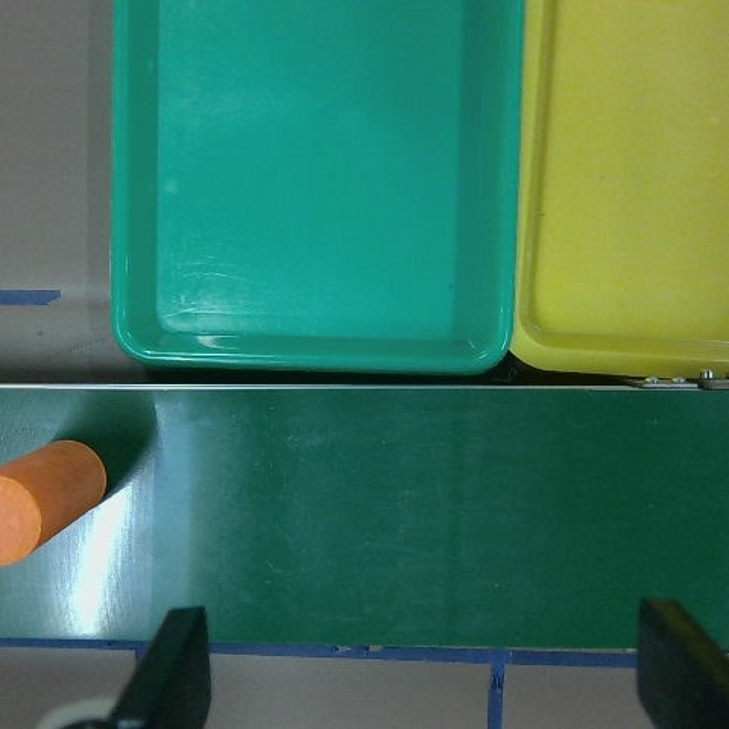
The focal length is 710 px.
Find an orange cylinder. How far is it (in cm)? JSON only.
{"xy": [14, 508], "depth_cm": 33.1}
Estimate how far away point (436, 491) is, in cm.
40.0
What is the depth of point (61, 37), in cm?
46.0
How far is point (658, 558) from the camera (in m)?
0.397
